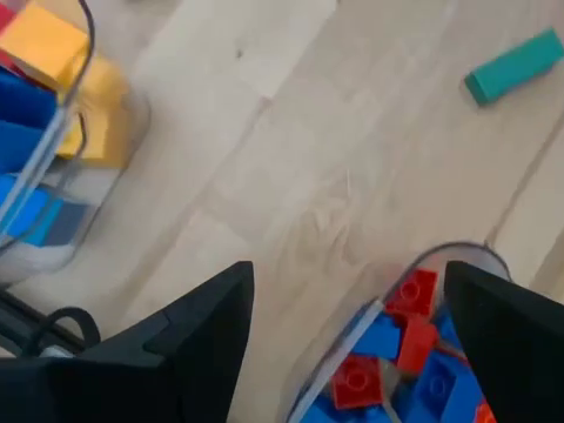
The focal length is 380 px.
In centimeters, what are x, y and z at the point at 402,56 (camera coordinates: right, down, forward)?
(9.0, -11.5, 27.8)

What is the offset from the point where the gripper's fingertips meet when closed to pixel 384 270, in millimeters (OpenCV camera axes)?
(56, 23, 162)

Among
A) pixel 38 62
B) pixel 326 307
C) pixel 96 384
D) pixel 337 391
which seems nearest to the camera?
pixel 96 384

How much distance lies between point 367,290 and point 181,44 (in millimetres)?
221

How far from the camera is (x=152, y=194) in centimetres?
27.3

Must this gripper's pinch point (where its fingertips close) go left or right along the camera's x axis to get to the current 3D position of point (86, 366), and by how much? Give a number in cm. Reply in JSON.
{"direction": "left", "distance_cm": 3.9}

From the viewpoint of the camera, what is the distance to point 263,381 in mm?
267

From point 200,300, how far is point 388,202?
0.216 metres

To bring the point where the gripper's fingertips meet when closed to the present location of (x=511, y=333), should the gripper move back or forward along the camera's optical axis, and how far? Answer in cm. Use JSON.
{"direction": "back", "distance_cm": 3.8}

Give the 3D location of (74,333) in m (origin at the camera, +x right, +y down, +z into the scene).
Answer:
(-0.141, 0.083, 0.268)

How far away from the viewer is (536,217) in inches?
10.71

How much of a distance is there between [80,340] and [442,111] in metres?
0.303

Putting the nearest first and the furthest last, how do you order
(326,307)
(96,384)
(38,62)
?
(96,384)
(38,62)
(326,307)

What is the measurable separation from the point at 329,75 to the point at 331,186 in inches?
3.19

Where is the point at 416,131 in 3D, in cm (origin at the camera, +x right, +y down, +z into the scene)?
(10.0, -6.0, 27.5)

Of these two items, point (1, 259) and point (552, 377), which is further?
point (1, 259)

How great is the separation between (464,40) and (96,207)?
11.60 inches

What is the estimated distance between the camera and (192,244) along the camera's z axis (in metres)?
0.272

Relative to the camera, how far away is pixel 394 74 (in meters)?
0.277

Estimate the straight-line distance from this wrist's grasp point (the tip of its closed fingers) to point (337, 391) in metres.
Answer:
0.162

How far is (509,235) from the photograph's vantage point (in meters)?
0.271

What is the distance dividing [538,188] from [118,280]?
314mm

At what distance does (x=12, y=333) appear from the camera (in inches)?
9.91

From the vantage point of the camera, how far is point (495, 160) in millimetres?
274

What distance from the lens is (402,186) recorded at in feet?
0.896

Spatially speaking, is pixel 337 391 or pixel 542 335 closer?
pixel 542 335
